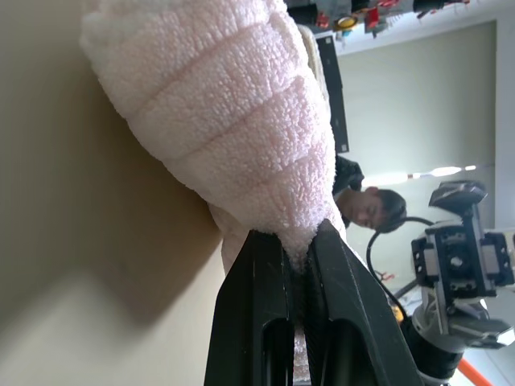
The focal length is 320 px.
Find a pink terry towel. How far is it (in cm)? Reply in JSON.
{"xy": [233, 104], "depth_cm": 6.1}
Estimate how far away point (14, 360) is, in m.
0.060
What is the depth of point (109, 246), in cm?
8.0
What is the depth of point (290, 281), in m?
0.068
